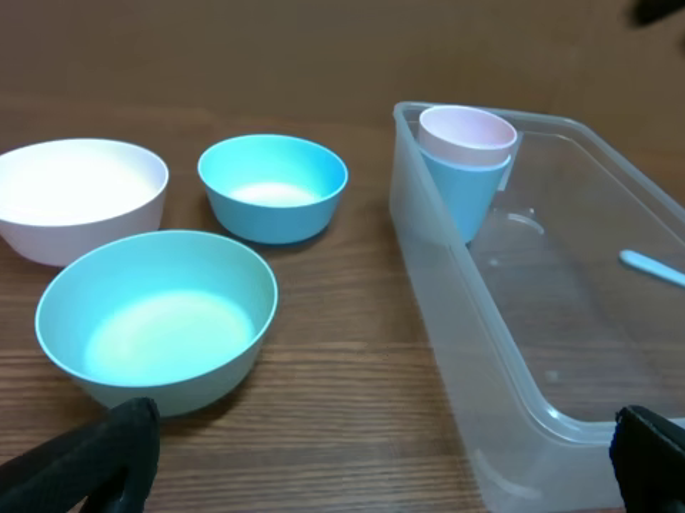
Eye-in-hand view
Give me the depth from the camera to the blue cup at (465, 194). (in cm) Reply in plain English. Measured from the camera, the blue cup at (465, 194) is 35 cm away.
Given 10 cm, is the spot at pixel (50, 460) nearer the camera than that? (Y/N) Y
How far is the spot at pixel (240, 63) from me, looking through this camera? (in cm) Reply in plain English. From the viewpoint of this photo, the spot at pixel (240, 63) is 56 cm away.
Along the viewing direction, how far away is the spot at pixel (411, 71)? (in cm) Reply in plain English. From where the picture was taken, the spot at pixel (411, 71) is about 57 cm away.
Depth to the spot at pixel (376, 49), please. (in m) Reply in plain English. From the viewpoint of this photo, the spot at pixel (376, 49) is 0.55 m away.
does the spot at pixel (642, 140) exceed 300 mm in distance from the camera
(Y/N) Y
